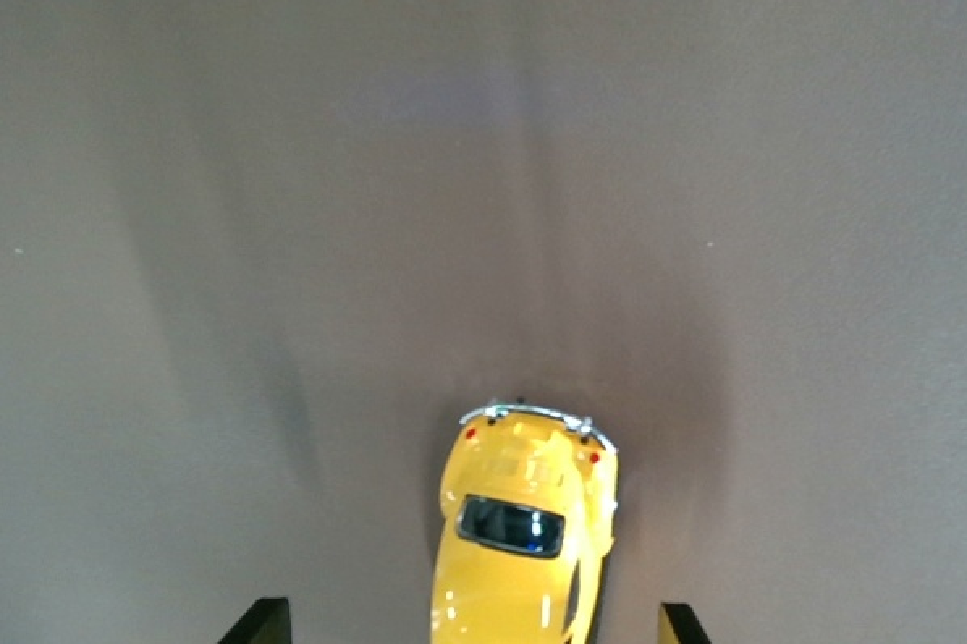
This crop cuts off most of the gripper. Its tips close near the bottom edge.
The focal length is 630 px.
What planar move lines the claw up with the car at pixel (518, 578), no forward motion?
10 millimeters to the right, then 16 millimeters up
